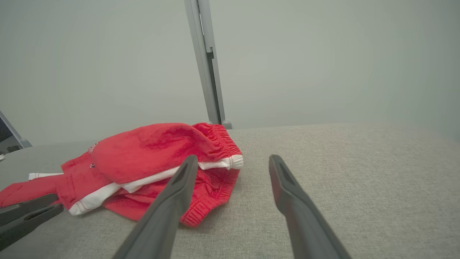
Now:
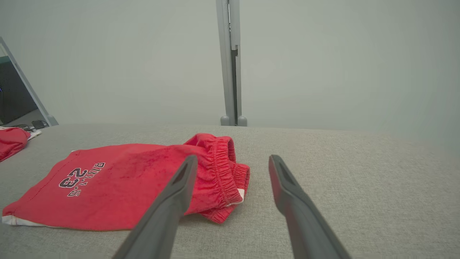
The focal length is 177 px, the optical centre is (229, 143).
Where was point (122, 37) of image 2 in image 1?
[90, 48]
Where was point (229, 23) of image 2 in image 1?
[201, 25]
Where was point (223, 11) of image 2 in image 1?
[194, 13]
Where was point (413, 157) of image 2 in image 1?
[406, 142]
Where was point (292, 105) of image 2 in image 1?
[275, 104]
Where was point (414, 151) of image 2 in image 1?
[406, 137]
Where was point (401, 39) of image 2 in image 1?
[376, 26]
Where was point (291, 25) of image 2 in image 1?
[265, 21]
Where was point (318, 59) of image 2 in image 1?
[296, 54]
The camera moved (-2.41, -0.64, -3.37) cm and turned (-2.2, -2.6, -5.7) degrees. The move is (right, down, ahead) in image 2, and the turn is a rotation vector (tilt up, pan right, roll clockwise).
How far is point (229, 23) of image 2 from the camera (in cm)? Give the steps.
Same point in image 1: (201, 25)
Lens distortion: small
Corrected for the turn = (201, 25) rotated by (2.2, 2.6, 5.7) degrees = (221, 14)
Shift in y = 14 − 23 = -9 px, too small to triangulate
Depth by eye ≈ 57.7 cm
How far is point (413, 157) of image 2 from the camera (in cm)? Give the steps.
Same point in image 1: (406, 142)
Lens distortion: too large to triangulate
Depth by eye ≈ 30.2 cm
